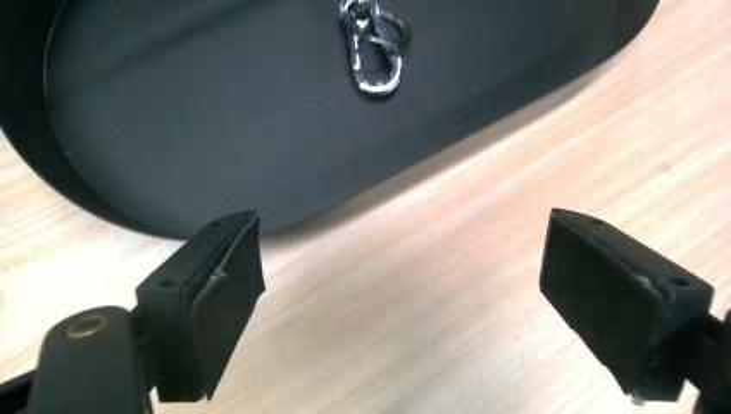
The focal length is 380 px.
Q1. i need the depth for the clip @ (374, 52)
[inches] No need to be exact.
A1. Approximately 7 inches

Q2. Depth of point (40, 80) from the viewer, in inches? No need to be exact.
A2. Approximately 6 inches

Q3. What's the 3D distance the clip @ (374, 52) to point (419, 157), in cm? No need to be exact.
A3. Approximately 6 centimetres

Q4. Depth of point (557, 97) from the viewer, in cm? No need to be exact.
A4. Approximately 19 centimetres

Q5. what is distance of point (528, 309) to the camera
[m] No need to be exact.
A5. Approximately 0.18 metres

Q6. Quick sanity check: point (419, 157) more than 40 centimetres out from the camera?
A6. No

